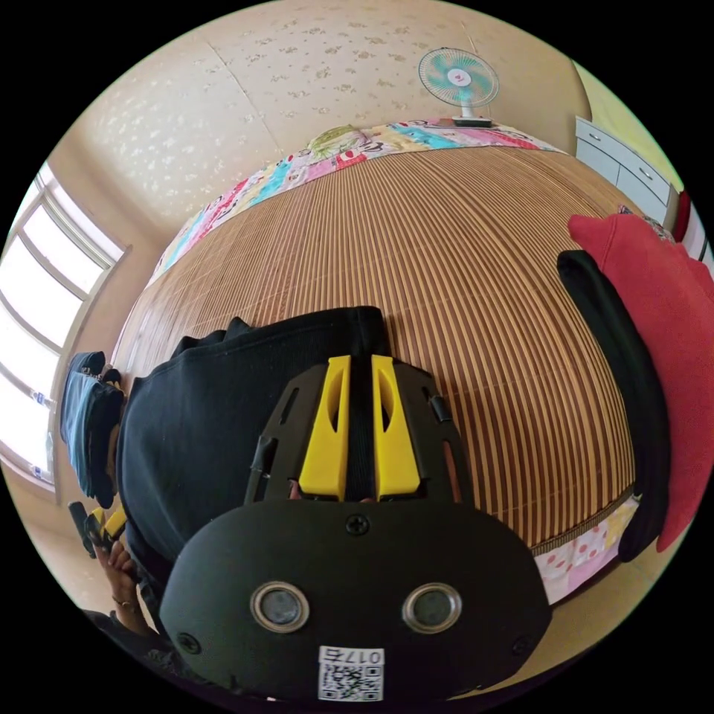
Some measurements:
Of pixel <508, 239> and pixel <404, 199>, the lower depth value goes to pixel <508, 239>.
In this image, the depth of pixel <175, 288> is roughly 21.3 in.
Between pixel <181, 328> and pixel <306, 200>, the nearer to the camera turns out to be pixel <181, 328>.
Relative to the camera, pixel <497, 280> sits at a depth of 8.1 in.
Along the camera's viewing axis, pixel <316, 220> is 15.0 in out.
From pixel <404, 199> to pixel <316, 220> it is 7.4 in.
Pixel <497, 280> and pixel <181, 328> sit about 24.5 in from each other.
